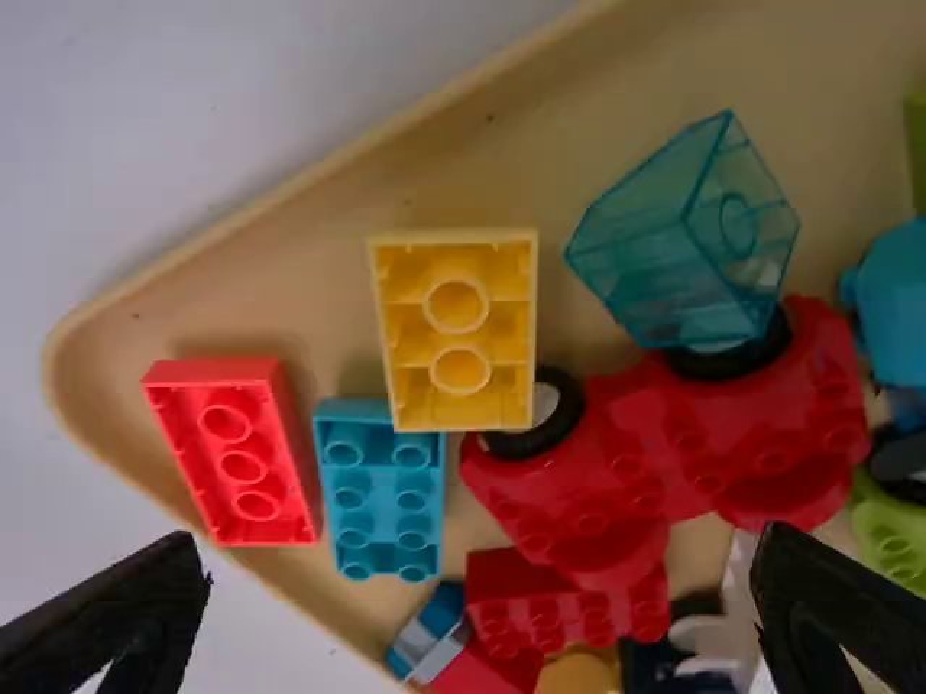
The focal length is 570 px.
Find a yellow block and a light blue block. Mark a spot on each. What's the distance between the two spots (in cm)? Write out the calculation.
Yellow block: pixel (514, 333), depth ≈ 12.4 cm
Light blue block: pixel (384, 493), depth ≈ 15.1 cm
Gap in the image plane ≈ 5.3 cm
Depth gap = 15.1 - 12.4 = 2.7 cm
Straight-line distance = sqrt(gap in the image plane^2 + depth gap^2) = sqrt(5.3^2 + 2.7^2) = 5.9 cm
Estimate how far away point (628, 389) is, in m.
0.132
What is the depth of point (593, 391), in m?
0.137
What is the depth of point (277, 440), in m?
0.154
